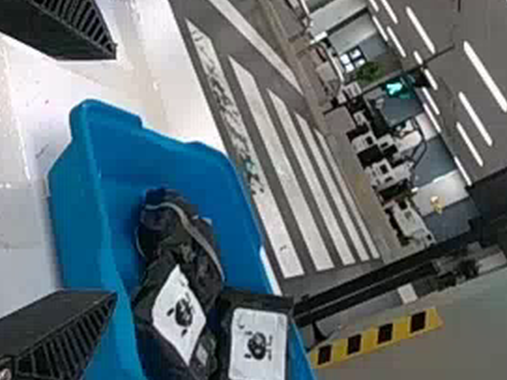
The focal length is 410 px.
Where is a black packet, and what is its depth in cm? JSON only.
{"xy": [253, 336], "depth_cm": 40.0}
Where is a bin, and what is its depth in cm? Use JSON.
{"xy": [118, 160], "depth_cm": 37.9}
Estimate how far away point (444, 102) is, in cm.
721.1
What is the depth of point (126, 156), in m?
0.381
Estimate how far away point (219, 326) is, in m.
0.396
